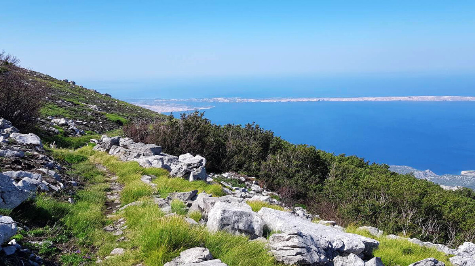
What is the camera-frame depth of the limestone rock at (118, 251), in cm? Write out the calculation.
Opposite edges: (110, 252), (124, 251)
Real span across the line of sight ≈ 26.0 cm
Span in pixels = √((124 - 110)² + (252 - 251)²) = 14 px
Focal length ≈ 250 px
Depth = focal length × real span / span in pixels = 250 × 26.0 / 14 = 464.3 cm
